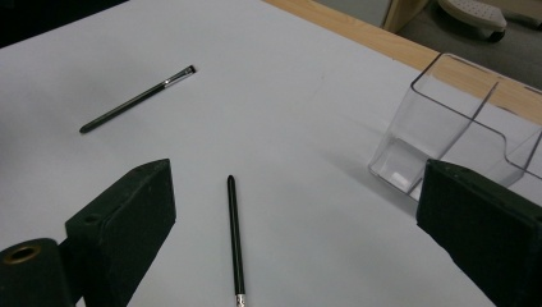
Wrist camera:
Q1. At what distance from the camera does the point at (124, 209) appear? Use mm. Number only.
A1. 67

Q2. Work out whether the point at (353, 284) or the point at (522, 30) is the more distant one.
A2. point at (522, 30)

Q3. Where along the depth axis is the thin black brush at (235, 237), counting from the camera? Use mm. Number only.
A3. 223

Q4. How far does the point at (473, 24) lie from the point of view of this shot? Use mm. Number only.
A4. 1439

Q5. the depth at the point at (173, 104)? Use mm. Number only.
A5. 317

